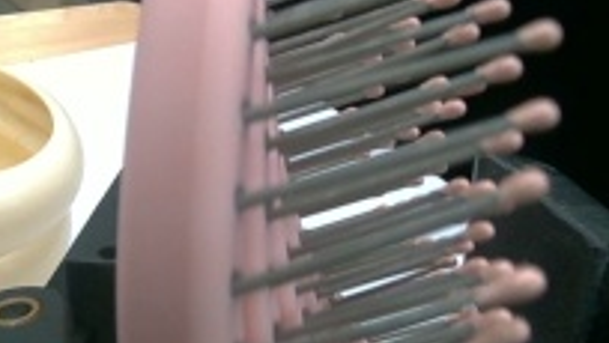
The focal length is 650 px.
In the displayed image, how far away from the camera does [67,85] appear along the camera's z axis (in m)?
0.45

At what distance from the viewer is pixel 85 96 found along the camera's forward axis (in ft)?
1.46

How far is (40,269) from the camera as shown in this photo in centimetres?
24.2

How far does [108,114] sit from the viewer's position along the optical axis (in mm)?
437

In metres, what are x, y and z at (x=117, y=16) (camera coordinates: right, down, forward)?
(-0.176, -0.146, 0.604)

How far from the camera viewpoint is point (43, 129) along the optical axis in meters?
0.25

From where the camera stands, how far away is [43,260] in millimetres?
243

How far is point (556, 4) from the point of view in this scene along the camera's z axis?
3.541ft

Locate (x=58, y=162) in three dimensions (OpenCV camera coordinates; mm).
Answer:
(-88, -3, 227)

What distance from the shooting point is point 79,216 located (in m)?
0.35

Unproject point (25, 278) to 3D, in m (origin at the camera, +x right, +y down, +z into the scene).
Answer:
(-0.106, 0.041, 0.238)

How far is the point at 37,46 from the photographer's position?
505 mm
